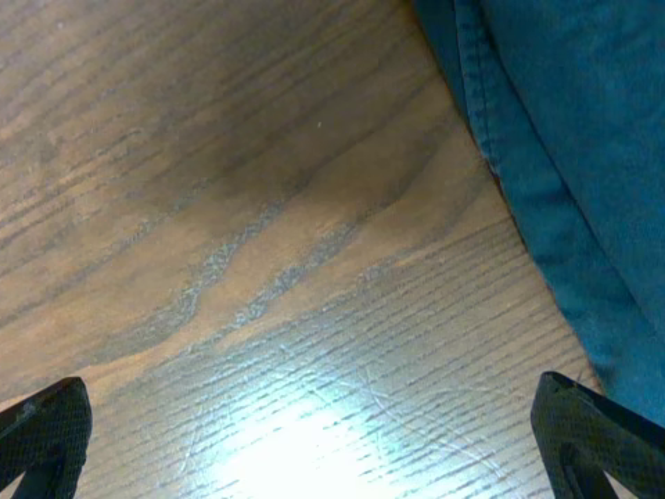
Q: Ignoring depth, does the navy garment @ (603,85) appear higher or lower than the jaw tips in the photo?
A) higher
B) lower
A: A) higher
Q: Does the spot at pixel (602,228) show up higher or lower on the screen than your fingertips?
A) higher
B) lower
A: A) higher
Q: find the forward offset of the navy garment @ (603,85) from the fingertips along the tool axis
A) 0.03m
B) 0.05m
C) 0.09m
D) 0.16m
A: C) 0.09m
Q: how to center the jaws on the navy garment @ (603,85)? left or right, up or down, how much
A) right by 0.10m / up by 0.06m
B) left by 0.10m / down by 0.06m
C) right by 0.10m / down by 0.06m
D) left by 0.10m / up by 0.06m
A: A) right by 0.10m / up by 0.06m
